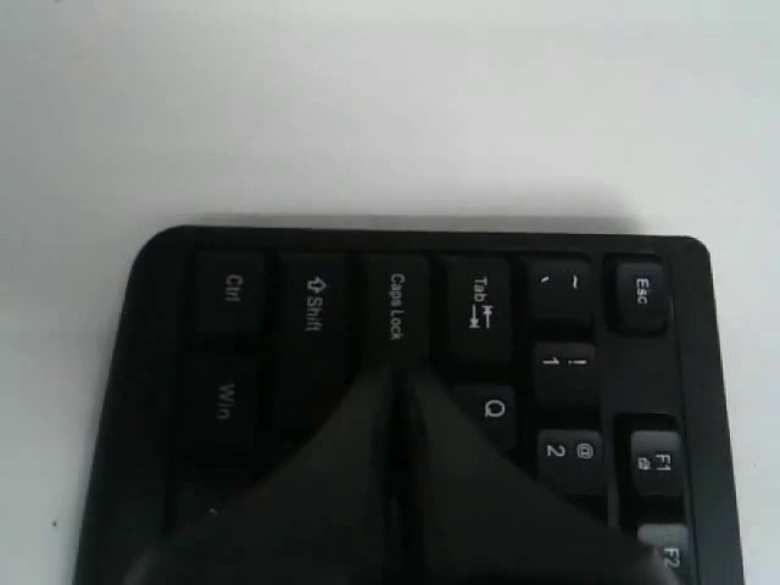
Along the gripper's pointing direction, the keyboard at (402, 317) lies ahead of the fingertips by 0.025 meters.
